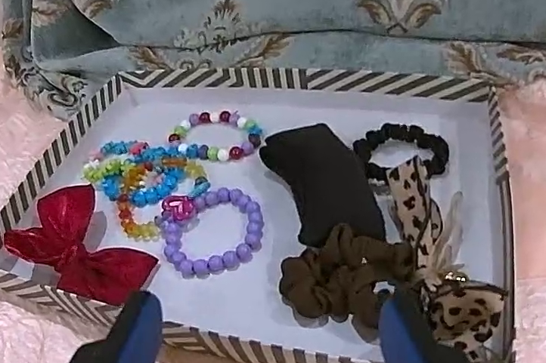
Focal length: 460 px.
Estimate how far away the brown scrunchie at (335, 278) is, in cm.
24.3
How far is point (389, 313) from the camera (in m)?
0.11
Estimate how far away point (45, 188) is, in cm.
33.5
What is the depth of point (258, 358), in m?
0.21
